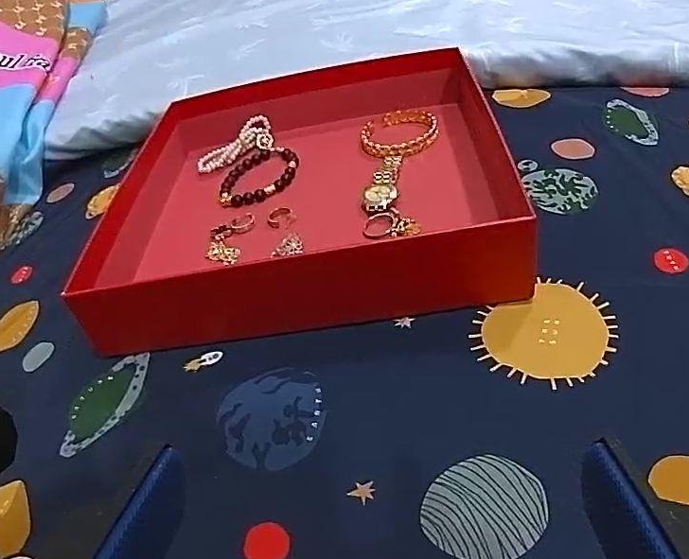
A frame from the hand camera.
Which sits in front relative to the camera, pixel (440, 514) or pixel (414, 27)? Pixel (440, 514)
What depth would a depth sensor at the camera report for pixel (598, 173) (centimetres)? 36 cm
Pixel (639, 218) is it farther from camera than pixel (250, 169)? No
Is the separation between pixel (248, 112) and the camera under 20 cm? No
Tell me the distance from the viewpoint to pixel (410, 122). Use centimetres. 45 cm
